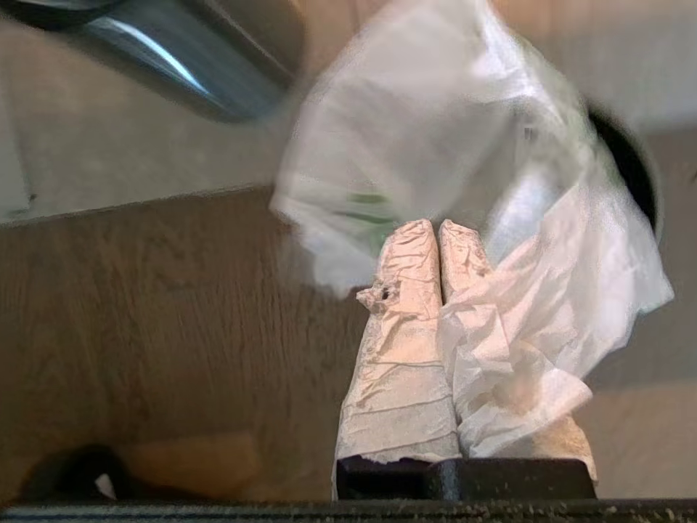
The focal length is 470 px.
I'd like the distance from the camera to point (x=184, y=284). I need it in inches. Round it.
It's roughly 29 inches from the lens.
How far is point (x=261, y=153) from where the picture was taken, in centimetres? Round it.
Roughly 70 centimetres from the viewpoint.
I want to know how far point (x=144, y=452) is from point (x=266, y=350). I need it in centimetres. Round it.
I'd say 26 centimetres.
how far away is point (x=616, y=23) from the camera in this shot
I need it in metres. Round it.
It's 0.61 metres away.
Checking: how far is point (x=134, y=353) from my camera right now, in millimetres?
Estimated at 756 millimetres.
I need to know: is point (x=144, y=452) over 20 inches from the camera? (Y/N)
Y
